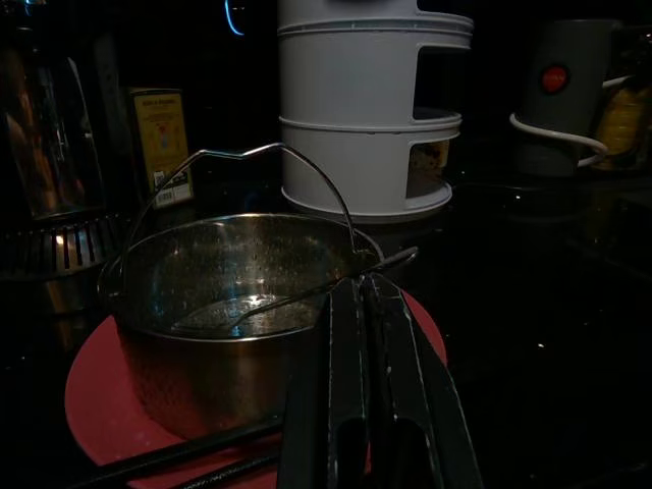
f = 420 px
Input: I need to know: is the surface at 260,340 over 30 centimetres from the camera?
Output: no
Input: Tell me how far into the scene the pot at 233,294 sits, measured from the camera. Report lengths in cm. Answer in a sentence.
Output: The depth of the pot at 233,294 is 28.5 centimetres.
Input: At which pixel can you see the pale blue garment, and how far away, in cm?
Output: I can't answer that: there isn't a pale blue garment in the photo.
